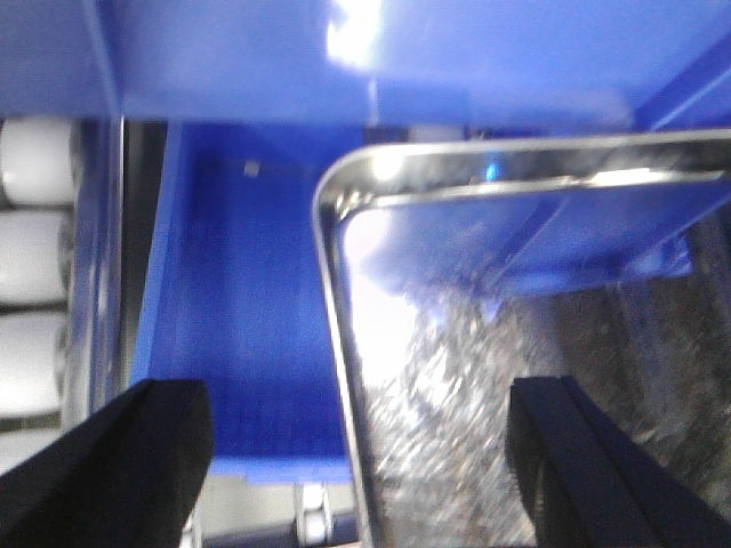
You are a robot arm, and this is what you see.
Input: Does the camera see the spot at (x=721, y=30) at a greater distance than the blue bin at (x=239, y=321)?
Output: No
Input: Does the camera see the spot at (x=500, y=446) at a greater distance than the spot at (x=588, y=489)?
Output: Yes
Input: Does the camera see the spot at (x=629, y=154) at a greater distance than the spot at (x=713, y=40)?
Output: Yes
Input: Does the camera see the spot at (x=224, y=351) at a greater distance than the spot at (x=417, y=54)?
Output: Yes
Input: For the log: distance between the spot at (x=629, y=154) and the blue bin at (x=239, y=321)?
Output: The distance from the spot at (x=629, y=154) to the blue bin at (x=239, y=321) is 55.5 cm.
